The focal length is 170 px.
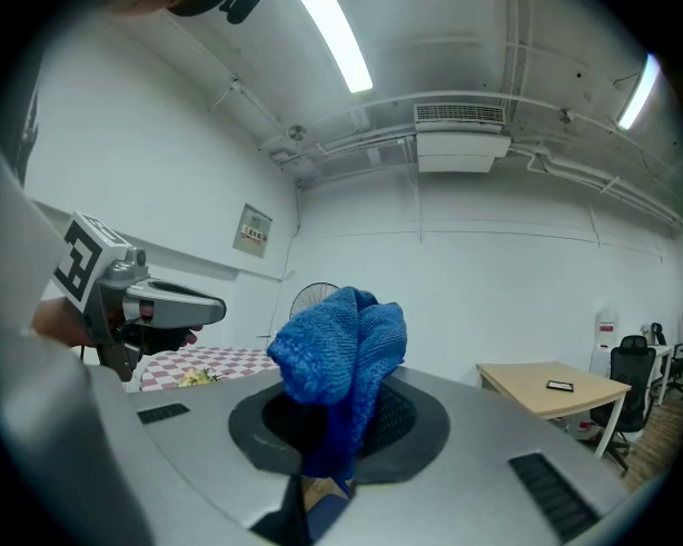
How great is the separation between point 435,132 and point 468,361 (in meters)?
2.273

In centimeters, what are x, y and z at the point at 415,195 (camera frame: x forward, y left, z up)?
(179.2, -87.1, 92.4)

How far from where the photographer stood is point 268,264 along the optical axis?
2086 millimetres

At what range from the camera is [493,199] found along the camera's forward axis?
1472 mm

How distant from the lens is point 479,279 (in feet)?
4.676

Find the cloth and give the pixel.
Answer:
[345,349]

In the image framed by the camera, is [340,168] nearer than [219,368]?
No

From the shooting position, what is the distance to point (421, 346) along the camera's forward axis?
1.540m

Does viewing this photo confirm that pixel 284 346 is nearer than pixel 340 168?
Yes

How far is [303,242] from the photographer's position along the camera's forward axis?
237.4cm

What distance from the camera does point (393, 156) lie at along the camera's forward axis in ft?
6.553

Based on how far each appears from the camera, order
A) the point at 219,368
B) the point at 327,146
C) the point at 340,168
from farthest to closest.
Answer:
the point at 340,168
the point at 327,146
the point at 219,368

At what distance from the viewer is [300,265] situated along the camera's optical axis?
232.0 cm

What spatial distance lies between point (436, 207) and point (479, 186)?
2.162 ft

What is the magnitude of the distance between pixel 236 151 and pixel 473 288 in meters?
2.939

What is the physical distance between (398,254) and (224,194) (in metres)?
1.993

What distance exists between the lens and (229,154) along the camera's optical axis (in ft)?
4.650

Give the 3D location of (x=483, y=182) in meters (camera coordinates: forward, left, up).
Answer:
(1.544, -1.730, 1.114)
